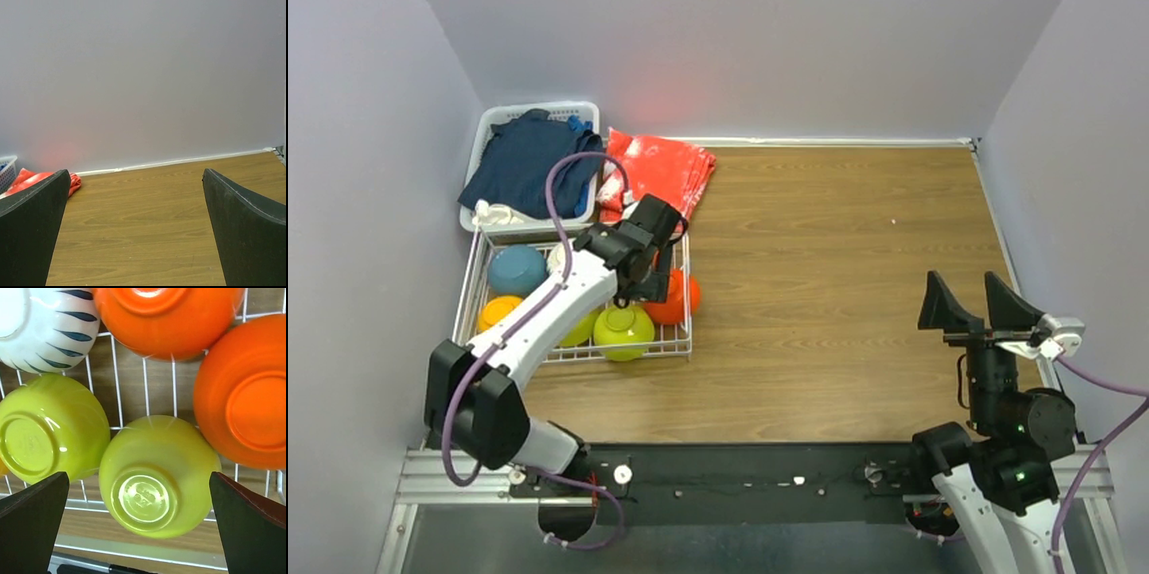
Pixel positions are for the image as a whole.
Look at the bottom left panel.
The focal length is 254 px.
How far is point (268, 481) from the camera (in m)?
0.257
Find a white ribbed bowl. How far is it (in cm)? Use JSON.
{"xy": [31, 321], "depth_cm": 17.3}
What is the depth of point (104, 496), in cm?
20.3
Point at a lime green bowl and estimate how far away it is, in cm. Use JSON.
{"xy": [161, 476], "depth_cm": 17.7}
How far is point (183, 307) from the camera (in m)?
0.146
